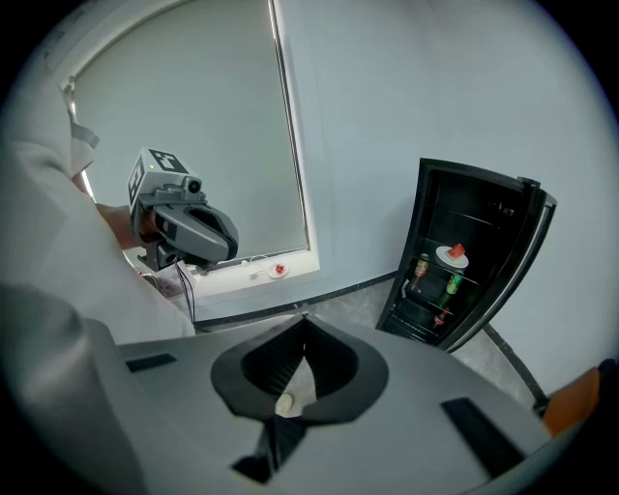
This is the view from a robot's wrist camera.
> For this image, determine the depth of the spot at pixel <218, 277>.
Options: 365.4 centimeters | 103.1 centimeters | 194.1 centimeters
103.1 centimeters
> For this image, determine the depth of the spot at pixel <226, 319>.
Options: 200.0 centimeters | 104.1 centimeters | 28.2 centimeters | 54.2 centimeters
104.1 centimeters
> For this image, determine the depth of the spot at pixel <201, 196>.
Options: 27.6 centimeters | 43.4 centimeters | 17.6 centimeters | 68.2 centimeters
17.6 centimeters
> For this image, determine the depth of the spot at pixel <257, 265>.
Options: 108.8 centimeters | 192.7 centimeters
108.8 centimeters
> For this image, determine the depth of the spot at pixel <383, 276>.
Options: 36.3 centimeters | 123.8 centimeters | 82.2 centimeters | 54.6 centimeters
123.8 centimeters
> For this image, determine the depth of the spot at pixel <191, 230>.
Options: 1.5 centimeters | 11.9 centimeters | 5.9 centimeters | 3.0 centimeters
11.9 centimeters
